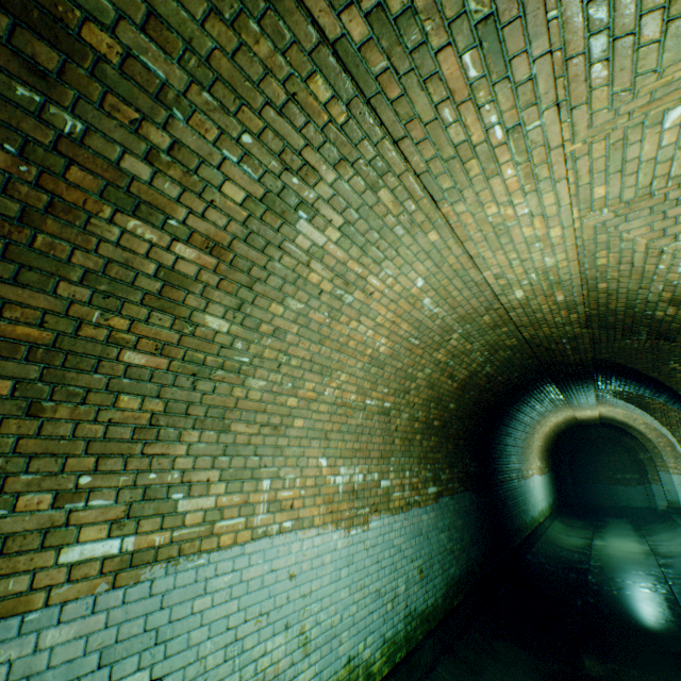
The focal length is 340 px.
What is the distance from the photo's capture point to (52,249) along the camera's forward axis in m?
1.70

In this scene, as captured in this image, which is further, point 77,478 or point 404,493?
point 404,493

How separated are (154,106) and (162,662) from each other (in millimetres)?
3160

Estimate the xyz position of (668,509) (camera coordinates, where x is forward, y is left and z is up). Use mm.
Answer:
(16656, -16058, -8250)

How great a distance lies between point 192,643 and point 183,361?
6.17 ft

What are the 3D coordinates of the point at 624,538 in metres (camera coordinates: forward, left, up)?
(13.32, -11.09, -7.76)

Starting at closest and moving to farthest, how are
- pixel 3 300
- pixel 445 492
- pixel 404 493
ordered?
pixel 3 300 < pixel 404 493 < pixel 445 492

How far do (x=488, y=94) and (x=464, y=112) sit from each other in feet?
0.44

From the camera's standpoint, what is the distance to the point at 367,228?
269cm

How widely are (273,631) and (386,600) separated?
1.90m

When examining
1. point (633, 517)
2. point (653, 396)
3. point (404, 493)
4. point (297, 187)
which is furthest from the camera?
point (633, 517)

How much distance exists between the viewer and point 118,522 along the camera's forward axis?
206 cm

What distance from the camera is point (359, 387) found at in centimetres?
399

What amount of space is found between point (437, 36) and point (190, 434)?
271 centimetres

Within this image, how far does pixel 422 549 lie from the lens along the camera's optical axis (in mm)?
5121

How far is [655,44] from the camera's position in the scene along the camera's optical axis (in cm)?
157

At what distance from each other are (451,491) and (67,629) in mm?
6016

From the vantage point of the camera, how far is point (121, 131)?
1627 mm

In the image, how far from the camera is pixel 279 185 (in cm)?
216

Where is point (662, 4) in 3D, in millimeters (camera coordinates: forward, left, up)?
(1436, -1357, 1415)

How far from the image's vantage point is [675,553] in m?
10.5

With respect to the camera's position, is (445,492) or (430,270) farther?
(445,492)

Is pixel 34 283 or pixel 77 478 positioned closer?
pixel 34 283
